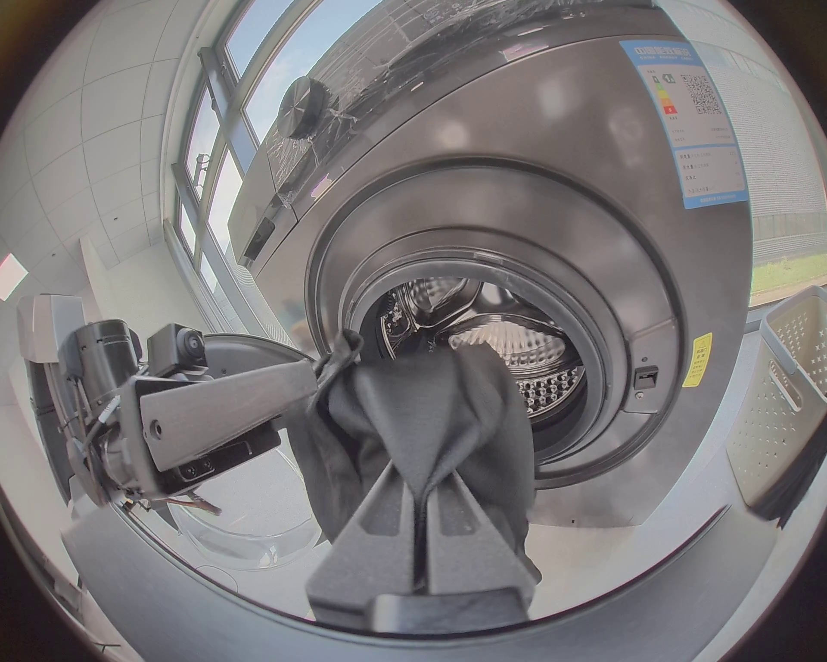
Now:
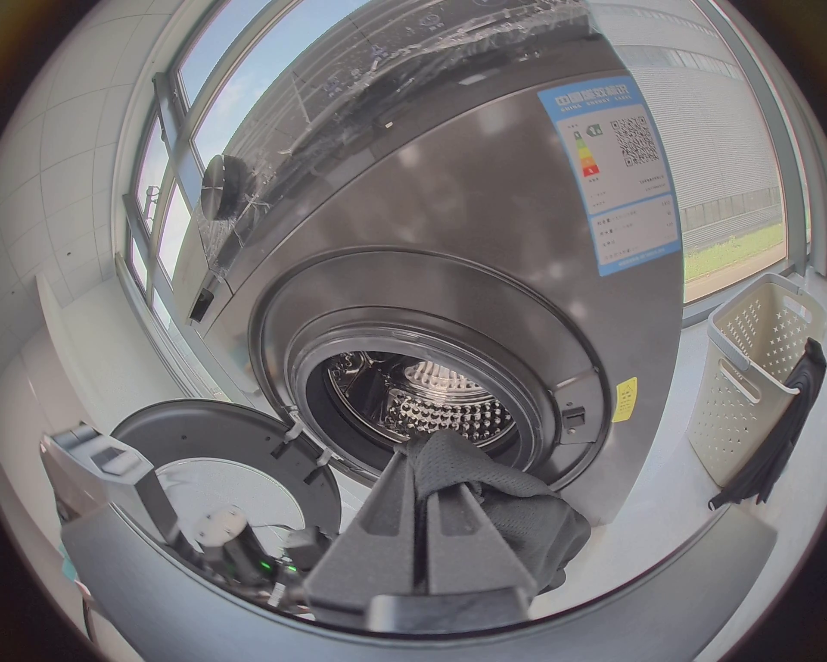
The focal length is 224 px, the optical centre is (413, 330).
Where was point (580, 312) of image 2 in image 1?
[666, 244]
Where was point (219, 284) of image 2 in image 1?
[284, 210]
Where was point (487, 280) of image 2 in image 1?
[578, 199]
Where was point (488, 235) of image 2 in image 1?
[581, 152]
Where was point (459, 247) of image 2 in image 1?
[552, 161]
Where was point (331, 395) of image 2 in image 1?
[382, 348]
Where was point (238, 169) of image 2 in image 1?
[321, 92]
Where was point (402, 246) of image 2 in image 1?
[494, 157]
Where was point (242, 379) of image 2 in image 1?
[291, 322]
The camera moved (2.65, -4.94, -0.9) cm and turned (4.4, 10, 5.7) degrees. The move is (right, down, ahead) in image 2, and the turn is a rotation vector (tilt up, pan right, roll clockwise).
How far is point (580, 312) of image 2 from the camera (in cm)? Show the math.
In image 1: (666, 244)
Lens distortion: too large to triangulate
Depth ≈ 12.7 cm
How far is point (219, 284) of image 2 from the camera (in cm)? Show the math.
In image 1: (284, 210)
Lens distortion: too large to triangulate
Depth ≈ 20.5 cm
